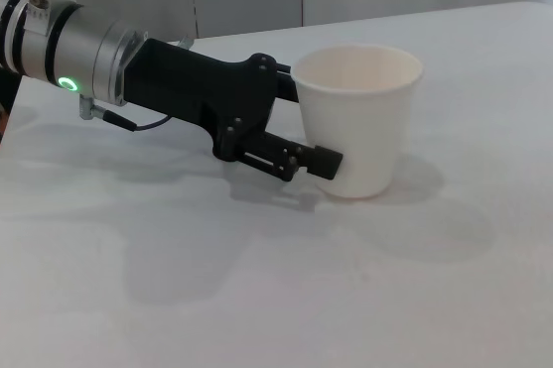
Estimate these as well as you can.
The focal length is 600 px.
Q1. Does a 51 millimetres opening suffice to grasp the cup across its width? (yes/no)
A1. No

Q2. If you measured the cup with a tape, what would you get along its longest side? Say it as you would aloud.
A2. One hundred one millimetres

